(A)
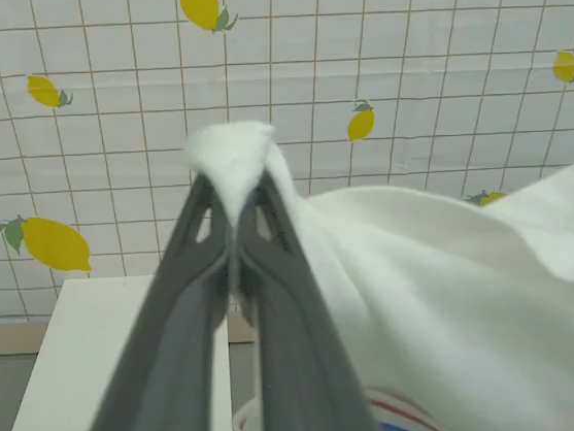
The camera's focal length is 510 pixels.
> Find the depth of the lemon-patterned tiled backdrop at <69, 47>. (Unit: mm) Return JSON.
{"answer_mm": 437}
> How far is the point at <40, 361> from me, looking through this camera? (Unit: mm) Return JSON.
{"answer_mm": 497}
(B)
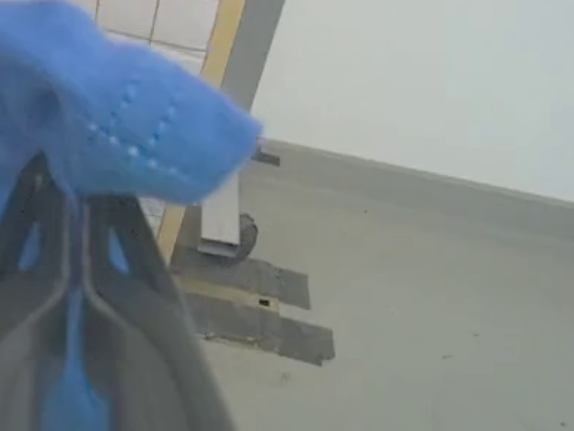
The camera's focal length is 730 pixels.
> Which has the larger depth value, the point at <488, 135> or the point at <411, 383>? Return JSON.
{"answer": "point at <488, 135>"}
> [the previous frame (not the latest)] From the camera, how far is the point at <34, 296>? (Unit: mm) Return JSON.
{"answer_mm": 597}
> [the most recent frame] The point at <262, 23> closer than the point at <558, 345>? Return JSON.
{"answer": true}
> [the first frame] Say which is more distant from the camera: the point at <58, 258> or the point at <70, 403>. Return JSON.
{"answer": "point at <58, 258>"}
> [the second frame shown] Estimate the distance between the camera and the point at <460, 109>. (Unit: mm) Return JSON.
{"answer_mm": 782}
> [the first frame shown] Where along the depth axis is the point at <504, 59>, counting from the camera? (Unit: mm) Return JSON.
{"answer_mm": 517}
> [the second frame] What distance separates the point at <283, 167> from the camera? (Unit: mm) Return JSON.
{"answer_mm": 812}
